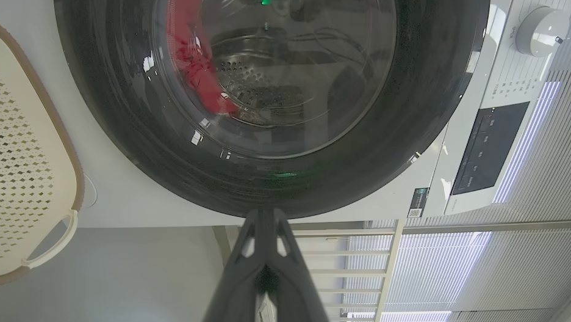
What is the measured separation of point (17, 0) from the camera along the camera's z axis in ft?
1.148

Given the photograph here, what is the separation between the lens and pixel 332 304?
216.7cm

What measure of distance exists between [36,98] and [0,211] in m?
0.192

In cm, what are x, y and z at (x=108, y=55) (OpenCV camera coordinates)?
(-21.9, -13.1, 36.2)

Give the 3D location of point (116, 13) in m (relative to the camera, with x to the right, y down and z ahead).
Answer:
(-0.198, -0.174, 0.346)

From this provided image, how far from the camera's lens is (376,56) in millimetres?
401

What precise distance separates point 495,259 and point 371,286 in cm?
87.0

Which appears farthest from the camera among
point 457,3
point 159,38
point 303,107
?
point 303,107

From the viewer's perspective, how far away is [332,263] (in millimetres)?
1989

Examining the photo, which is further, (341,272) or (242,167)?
(341,272)

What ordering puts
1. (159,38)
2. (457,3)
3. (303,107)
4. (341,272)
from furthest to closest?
(341,272) > (303,107) > (159,38) > (457,3)

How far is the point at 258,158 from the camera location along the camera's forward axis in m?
0.455

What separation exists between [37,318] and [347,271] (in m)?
1.803

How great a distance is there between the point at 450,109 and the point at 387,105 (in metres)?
0.074

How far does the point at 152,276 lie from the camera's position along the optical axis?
0.939 metres

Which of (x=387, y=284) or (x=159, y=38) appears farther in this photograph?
(x=387, y=284)

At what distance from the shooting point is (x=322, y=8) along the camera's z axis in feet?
1.352

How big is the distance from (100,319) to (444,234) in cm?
193.0

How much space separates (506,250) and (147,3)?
2.480 metres

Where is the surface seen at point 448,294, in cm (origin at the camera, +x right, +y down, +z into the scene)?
(126.6, 103.0, 225.9)

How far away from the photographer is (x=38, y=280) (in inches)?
19.83

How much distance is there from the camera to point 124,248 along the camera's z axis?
795mm

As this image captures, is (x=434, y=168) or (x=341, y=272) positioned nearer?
(x=434, y=168)
